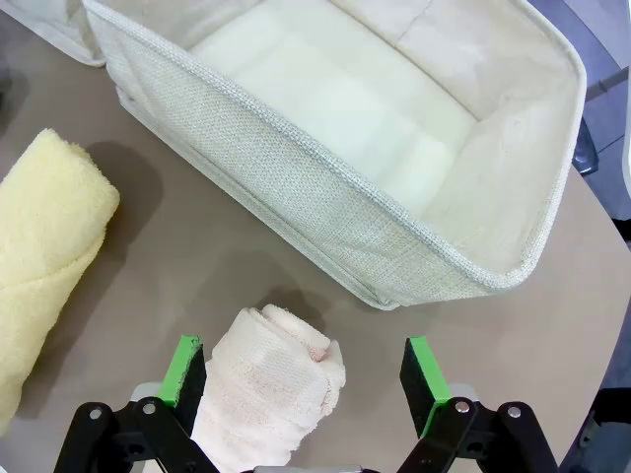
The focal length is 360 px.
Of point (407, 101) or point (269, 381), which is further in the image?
point (407, 101)

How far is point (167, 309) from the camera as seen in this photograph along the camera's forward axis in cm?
22.7

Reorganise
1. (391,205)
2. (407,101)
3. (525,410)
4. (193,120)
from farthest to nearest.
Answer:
(407,101), (193,120), (391,205), (525,410)

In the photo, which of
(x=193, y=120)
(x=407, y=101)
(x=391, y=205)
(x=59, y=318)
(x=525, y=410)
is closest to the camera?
(x=525, y=410)

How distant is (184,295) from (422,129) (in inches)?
8.91

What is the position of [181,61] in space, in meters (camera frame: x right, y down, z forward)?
(-0.055, -0.075, 0.127)

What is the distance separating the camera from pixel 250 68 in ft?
0.84

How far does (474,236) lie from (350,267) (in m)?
0.08

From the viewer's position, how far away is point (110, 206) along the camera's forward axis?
0.19 meters

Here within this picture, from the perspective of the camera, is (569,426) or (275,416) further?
(569,426)

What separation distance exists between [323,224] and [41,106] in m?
0.26

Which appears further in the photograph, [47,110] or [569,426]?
[569,426]

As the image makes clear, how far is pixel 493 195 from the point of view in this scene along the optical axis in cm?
20.5

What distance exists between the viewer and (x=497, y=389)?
27.2 cm

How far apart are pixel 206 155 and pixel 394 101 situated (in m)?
0.17

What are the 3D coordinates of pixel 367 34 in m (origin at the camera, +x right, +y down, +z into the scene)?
(0.046, -0.188, 0.284)

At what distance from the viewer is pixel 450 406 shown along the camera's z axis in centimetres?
9.0

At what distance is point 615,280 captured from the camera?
325 millimetres

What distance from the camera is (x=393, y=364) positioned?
0.26 m

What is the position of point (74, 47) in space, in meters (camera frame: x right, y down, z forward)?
(-0.205, -0.165, 0.220)

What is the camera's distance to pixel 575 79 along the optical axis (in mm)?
188

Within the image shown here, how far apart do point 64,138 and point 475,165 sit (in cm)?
32.0

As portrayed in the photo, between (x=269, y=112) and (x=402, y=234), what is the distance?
7.3 centimetres
